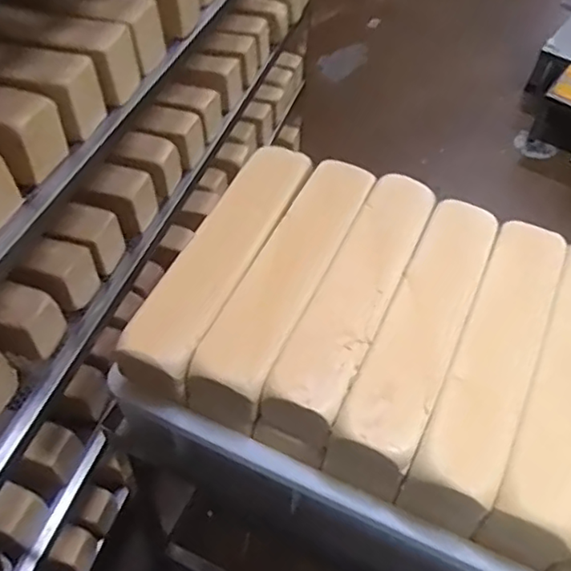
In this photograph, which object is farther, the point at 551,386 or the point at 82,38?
the point at 82,38

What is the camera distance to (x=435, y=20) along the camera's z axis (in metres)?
2.132

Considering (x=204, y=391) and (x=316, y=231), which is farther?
(x=316, y=231)

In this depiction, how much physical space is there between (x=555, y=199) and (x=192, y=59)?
137.4 cm

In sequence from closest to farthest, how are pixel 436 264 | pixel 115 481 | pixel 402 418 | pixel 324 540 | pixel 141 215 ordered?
pixel 402 418, pixel 436 264, pixel 141 215, pixel 115 481, pixel 324 540

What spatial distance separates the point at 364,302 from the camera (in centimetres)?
61.3

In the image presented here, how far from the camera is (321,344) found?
0.576 metres

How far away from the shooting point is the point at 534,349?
0.588 meters

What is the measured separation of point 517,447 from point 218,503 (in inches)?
29.52

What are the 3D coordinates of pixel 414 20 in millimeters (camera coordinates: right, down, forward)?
(452, -930, 2100)

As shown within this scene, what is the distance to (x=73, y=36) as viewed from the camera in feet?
2.178

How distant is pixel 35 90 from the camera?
22.73 inches

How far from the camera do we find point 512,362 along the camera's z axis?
22.77 inches

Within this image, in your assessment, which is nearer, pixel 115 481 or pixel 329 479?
pixel 329 479

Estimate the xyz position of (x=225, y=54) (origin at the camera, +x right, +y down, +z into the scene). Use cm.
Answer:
(-10.0, -38.5, 99.9)

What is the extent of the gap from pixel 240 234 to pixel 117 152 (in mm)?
276

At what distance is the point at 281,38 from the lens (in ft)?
3.708

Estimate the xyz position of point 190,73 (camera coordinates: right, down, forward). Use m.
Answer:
(-0.151, -0.337, 0.950)

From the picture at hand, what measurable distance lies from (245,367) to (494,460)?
235mm

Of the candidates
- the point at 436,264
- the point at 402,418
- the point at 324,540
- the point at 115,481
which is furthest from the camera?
the point at 324,540

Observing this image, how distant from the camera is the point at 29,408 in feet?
2.159

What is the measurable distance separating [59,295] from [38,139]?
0.663ft

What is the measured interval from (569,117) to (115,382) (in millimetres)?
1690
